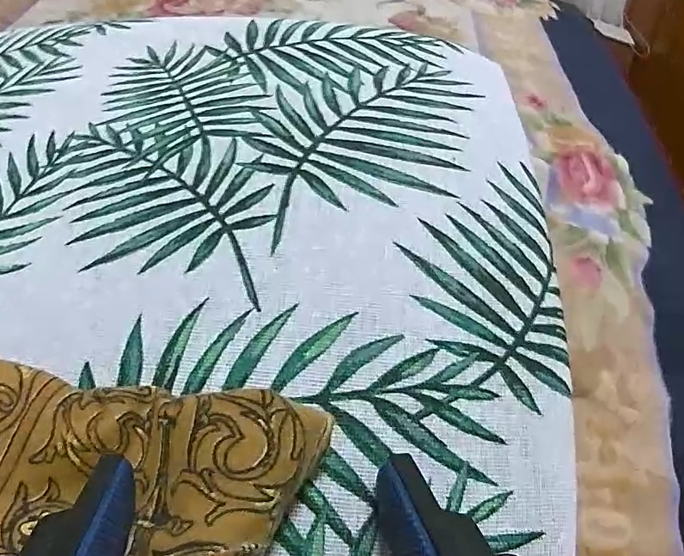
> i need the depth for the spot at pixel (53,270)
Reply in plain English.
I'd say 15.6cm.
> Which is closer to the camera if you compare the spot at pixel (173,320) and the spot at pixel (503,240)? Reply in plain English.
The spot at pixel (173,320) is closer.
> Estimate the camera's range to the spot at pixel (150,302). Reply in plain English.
15.2cm from the camera.
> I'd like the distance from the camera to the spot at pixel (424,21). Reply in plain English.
I'd say 95.9cm.
